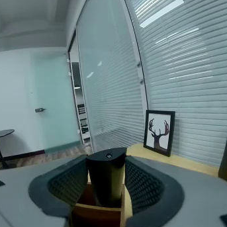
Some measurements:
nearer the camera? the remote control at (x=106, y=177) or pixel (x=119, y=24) It's the remote control at (x=106, y=177).
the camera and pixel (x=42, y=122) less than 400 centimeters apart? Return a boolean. true
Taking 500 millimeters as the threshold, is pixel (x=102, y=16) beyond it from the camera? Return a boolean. true
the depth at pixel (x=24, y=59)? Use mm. I'd estimate 1591 millimeters.
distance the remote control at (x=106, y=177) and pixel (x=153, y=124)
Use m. Straight line: 0.471 meters.
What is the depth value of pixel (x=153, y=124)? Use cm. Estimated at 51.0 centimeters.
